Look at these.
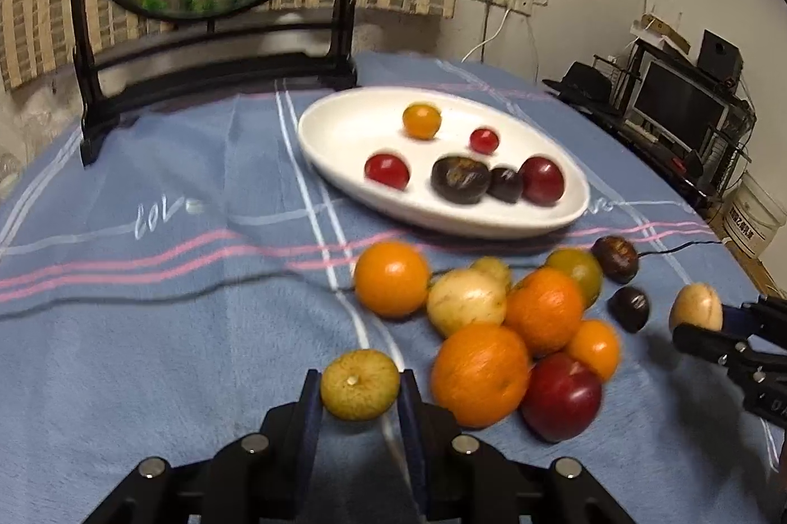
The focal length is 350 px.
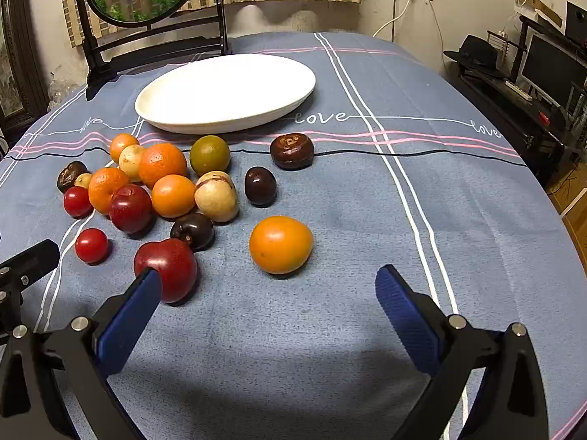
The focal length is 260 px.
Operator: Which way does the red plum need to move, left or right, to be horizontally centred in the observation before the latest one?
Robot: left
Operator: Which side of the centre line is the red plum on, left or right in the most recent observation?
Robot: left
